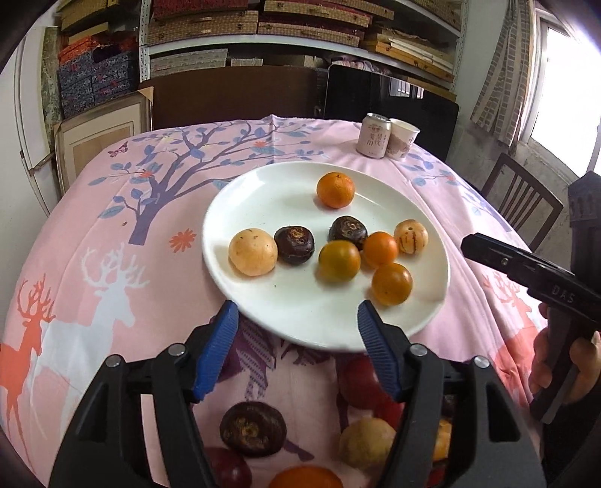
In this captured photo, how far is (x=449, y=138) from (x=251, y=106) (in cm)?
129.7

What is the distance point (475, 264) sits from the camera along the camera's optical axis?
0.827 ft

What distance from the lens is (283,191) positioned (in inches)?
11.39

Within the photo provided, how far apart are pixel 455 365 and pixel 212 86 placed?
122.8cm

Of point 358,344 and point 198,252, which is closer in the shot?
point 358,344

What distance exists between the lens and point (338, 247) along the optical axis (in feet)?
0.63

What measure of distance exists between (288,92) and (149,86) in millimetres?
711

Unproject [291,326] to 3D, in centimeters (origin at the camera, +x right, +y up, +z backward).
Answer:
(-0.4, -5.7, -16.1)

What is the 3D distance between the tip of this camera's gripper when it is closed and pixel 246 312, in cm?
3.9

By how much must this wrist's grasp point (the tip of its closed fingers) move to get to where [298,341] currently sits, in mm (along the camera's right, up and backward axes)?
(1, -25, -9)

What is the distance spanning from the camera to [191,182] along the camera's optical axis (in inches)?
12.26

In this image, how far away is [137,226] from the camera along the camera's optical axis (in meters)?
0.24

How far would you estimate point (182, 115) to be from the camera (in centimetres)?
89.1

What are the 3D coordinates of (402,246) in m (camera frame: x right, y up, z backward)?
(0.114, 0.001, -0.233)

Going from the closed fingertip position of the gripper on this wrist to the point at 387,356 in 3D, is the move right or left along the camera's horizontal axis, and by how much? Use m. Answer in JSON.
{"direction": "right", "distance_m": 0.034}

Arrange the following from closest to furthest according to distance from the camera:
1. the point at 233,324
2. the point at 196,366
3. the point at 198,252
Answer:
the point at 196,366, the point at 233,324, the point at 198,252

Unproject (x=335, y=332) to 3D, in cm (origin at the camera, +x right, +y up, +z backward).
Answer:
(3.0, -6.7, -17.1)

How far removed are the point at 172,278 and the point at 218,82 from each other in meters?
1.08

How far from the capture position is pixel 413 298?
198 mm

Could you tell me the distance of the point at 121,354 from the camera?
0.443ft

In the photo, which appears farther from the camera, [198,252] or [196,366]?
[198,252]

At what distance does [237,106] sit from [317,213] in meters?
0.99

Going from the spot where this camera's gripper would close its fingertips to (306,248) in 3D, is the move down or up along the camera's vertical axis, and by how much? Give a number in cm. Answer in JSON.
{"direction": "up", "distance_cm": 3.4}

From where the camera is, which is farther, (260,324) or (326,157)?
(326,157)

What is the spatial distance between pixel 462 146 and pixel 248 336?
177.6cm

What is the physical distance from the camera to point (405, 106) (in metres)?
1.04

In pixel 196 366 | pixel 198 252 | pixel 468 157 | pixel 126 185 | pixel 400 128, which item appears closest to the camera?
pixel 196 366
